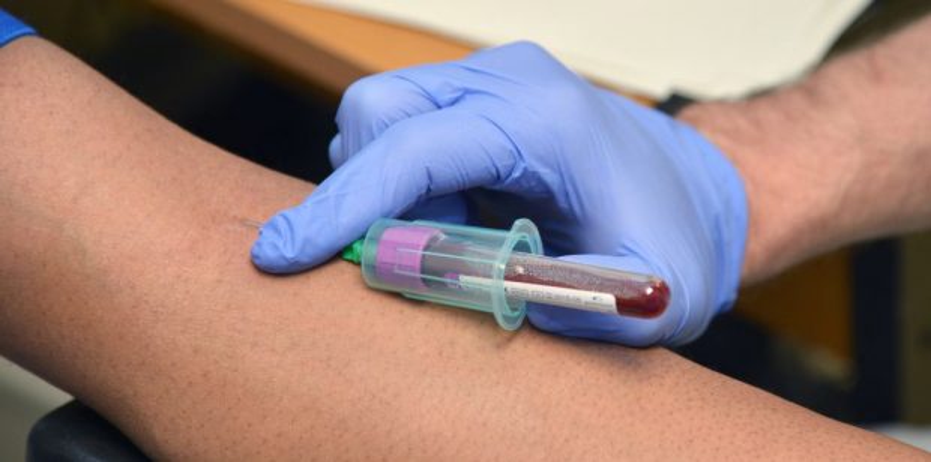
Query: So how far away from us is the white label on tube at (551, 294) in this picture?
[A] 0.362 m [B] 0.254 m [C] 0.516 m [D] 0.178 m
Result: [A]
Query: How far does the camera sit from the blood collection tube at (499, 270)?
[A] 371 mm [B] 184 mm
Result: [A]
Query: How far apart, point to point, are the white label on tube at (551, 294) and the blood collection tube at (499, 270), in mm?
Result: 17 mm
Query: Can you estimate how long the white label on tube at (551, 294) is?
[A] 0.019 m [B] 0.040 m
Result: [B]
